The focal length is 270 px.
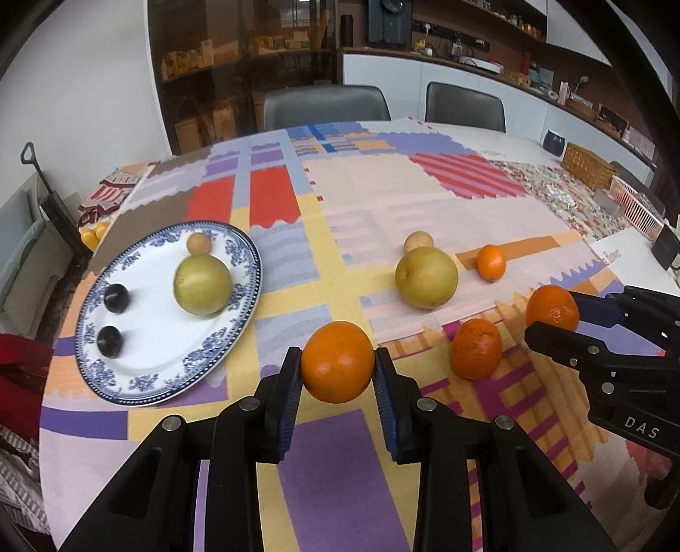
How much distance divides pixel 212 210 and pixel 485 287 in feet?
1.11

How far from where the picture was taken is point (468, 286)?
0.23 meters

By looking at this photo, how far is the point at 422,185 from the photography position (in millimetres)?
361

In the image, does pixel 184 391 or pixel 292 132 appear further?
pixel 292 132

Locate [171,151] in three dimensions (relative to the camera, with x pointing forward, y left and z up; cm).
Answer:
(99.1, 81.2, 61.4)

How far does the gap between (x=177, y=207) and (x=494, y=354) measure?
1.386 feet

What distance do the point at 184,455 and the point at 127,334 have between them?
0.653ft

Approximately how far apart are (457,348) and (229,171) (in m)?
0.44

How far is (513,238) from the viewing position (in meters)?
0.28

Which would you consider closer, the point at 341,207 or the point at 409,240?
the point at 409,240

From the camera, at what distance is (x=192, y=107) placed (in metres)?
0.97

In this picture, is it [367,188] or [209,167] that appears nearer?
[367,188]

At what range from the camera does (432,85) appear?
0.76 metres

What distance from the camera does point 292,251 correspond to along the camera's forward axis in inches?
10.11

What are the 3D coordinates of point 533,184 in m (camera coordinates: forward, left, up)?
(0.418, -0.402, 0.195)

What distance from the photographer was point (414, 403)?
7.7 centimetres

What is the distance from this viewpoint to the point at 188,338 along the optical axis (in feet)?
0.60

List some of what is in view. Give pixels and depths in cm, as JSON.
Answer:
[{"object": "orange", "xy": [338, 361], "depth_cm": 9.4}, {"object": "desk", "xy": [384, 198], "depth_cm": 32.8}, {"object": "green pear", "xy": [203, 284], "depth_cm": 17.4}, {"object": "blue-rimmed plate", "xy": [250, 271], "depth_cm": 22.2}]
